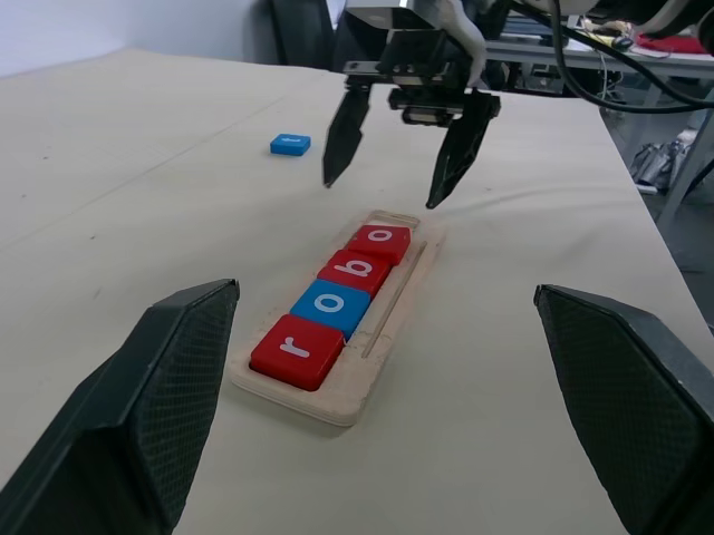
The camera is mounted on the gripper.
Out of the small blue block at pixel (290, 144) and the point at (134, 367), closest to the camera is the point at (134, 367).
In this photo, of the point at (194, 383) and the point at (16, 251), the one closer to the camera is the point at (194, 383).
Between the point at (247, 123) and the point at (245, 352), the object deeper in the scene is the point at (247, 123).
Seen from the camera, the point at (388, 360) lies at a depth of eight inches.
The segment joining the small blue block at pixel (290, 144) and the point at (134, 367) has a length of fourteen inches.
